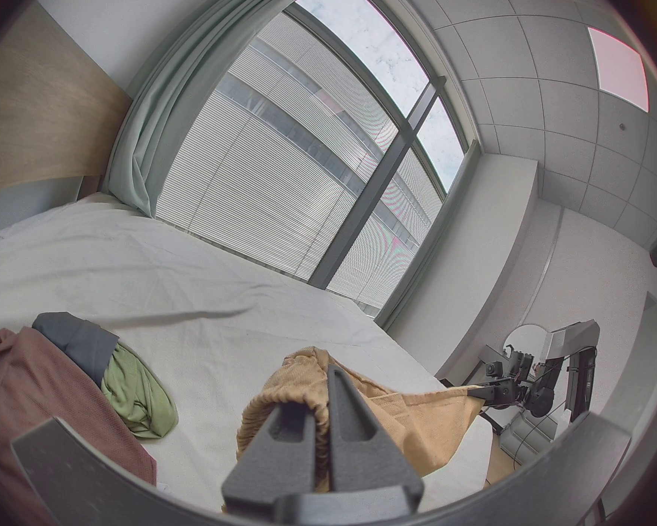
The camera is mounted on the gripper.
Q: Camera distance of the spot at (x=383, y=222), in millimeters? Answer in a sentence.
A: The spot at (x=383, y=222) has a depth from the camera of 1702mm.
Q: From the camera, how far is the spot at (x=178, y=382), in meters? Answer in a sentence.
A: The range from the camera to the spot at (x=178, y=382) is 0.247m.
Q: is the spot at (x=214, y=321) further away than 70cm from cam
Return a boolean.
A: False
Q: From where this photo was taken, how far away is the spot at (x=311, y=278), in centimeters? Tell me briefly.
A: The spot at (x=311, y=278) lies at roughly 160.7cm from the camera.
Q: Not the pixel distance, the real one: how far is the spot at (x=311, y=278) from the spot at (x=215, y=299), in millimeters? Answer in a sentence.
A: Between the spot at (x=311, y=278) and the spot at (x=215, y=299), the distance is 1081mm.
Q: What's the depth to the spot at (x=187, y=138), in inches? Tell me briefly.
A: The spot at (x=187, y=138) lies at roughly 29.2in from the camera.
